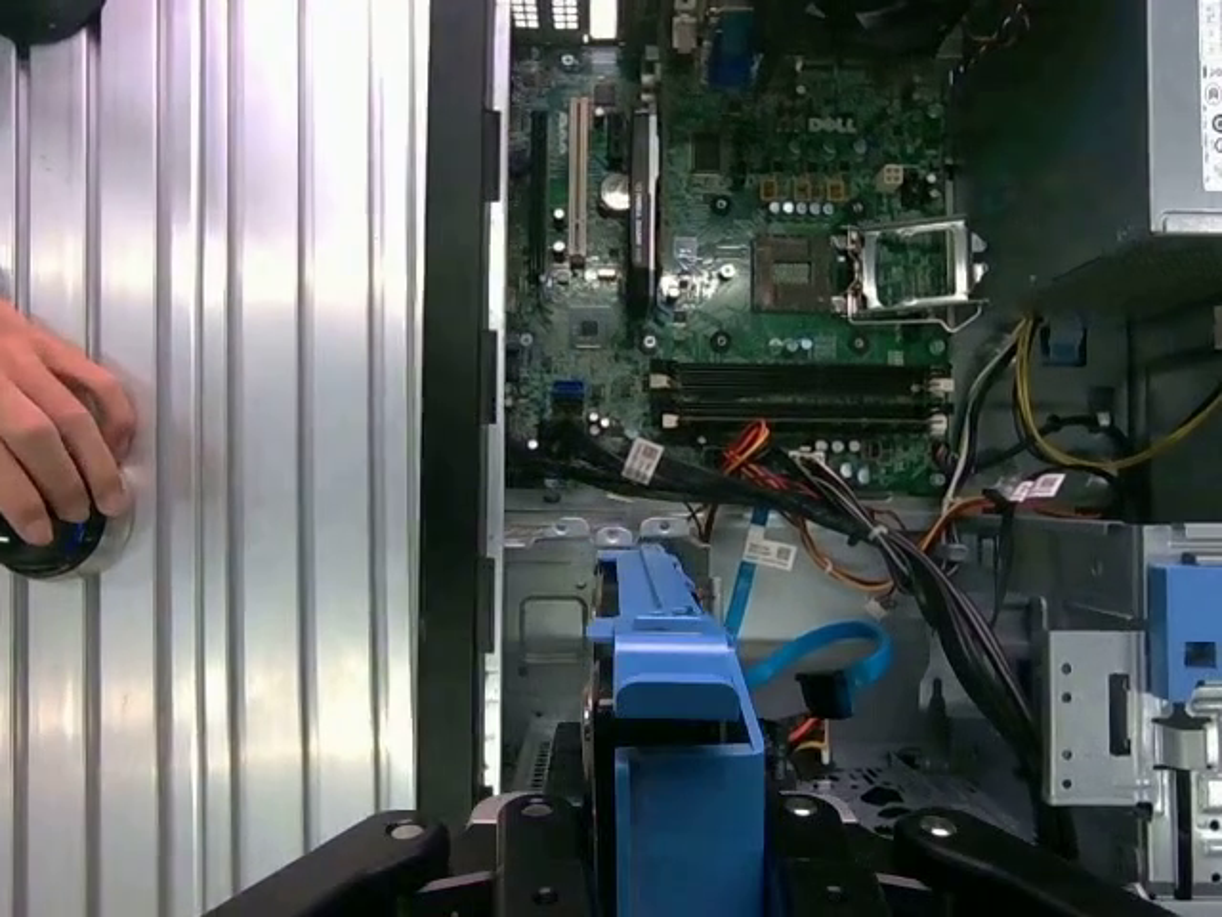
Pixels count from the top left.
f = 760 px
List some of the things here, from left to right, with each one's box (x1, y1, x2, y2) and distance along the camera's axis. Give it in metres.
- green computer motherboard: [506, 46, 951, 495], 0.412 m
- blue plastic drive bracket: [588, 544, 766, 917], 0.108 m
- black RAM module: [626, 109, 661, 321], 0.344 m
- blue plastic drive bracket: [1148, 564, 1222, 703], 0.255 m

